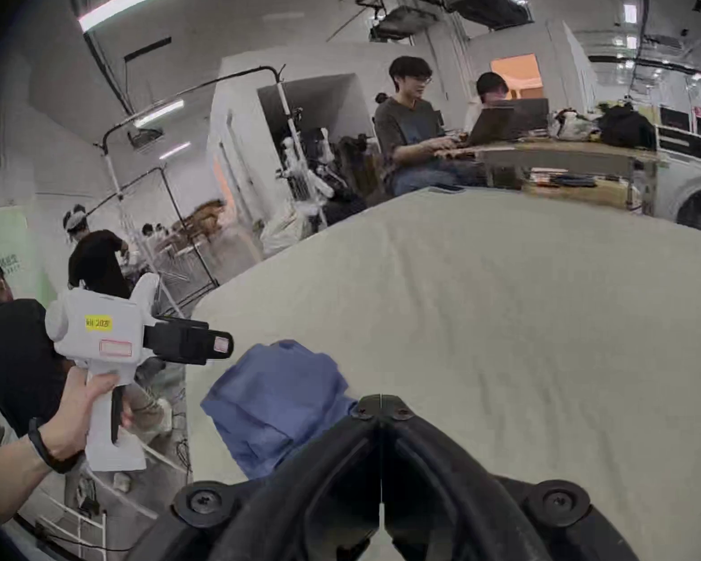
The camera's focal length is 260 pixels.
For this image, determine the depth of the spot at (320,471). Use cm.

Estimated at 6.2 centimeters.

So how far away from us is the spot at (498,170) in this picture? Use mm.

Maybe 1224 millimeters.

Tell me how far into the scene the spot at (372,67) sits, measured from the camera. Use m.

Maybe 3.842 meters.

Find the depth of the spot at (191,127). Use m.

Around 4.540 meters.

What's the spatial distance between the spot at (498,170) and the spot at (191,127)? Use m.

Approximately 6.369 meters.

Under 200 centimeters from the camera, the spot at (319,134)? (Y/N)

N

